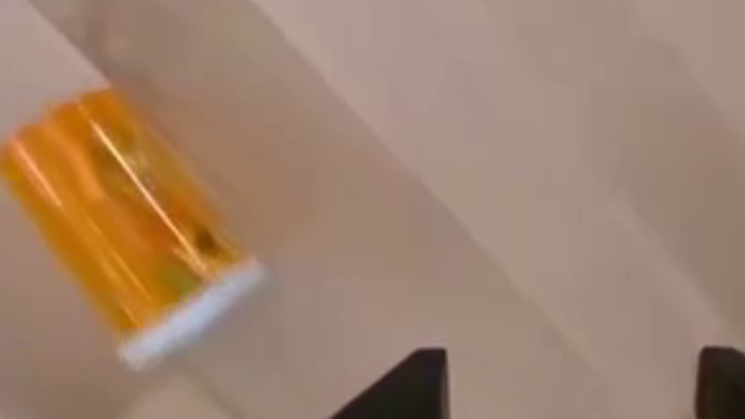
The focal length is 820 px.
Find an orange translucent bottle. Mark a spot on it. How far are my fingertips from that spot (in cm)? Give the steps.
Where the fingertips would meet: pixel (569, 399), depth: about 10.9 cm
Orange translucent bottle: pixel (113, 201), depth: about 21.5 cm
Forward = object depth - fingertip depth = 21.5 - 10.9 = 10.6 cm
Right of the fingertips: about -10.9 cm
Down from the fingertips: about -3.4 cm
Straight-line distance = sqrt(forward^2 + right^2 + down^2) = sqrt(10.6^2 + (-10.9)^2 + (-3.4)^2) = 15.6 cm
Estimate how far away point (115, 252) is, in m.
0.211
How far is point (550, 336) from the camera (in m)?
0.283
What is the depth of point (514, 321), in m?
0.279
